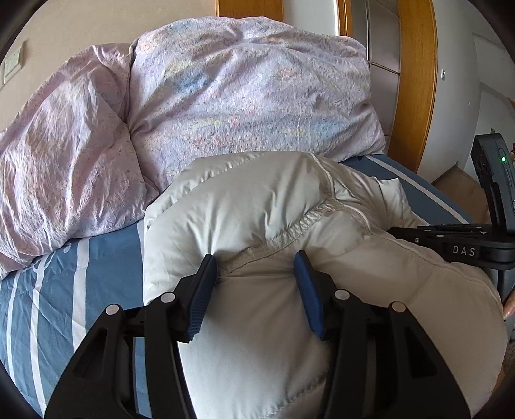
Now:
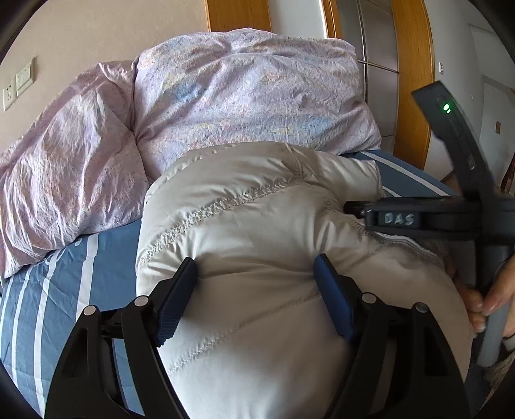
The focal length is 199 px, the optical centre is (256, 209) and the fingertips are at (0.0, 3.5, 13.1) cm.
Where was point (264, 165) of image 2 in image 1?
[297, 180]
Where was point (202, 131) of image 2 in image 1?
[208, 128]
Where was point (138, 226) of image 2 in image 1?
[135, 233]
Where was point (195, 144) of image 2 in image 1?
[199, 142]
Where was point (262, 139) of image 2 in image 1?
[274, 142]
